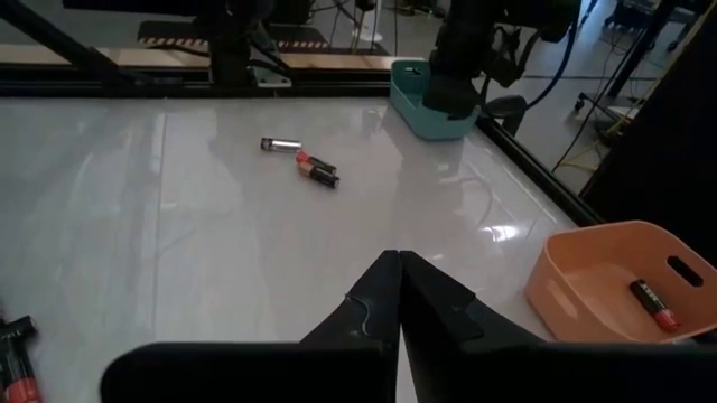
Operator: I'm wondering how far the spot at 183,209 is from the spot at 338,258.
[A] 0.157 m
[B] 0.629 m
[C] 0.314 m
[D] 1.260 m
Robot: [A]
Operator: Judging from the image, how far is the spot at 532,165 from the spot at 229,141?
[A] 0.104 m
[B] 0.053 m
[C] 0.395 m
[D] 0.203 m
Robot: [C]
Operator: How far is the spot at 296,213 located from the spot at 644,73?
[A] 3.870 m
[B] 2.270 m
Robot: [A]
